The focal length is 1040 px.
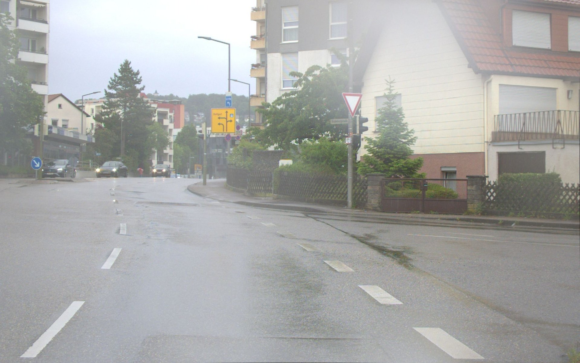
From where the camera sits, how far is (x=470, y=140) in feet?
110

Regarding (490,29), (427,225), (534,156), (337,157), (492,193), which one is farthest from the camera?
(337,157)

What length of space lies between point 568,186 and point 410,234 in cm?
1002

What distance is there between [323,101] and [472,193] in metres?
10.5

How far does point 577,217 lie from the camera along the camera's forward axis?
2696cm

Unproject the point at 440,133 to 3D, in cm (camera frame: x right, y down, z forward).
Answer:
(515, -148, 3499)

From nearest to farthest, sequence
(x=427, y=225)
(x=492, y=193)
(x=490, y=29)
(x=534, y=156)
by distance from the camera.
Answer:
(x=427, y=225)
(x=492, y=193)
(x=534, y=156)
(x=490, y=29)

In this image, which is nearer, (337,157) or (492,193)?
(492,193)

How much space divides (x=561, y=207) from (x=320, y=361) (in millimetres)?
22472

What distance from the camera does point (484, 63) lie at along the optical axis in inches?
1271

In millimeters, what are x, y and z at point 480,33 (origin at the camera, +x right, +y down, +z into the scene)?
(6211, -4640, 33480)

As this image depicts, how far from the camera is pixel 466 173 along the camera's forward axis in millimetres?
33680

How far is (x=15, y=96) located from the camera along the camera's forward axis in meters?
75.9

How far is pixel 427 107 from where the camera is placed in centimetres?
3567

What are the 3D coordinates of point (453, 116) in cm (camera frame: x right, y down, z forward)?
(549, -200, 3436)

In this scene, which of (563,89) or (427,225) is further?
(563,89)

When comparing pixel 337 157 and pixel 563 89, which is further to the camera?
pixel 337 157

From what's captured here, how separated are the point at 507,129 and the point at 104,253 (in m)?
19.6

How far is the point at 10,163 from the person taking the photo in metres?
75.7

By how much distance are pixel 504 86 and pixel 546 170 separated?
10.6 ft

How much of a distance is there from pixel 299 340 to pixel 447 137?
26512 millimetres

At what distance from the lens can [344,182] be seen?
107 feet

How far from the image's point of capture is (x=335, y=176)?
118 ft
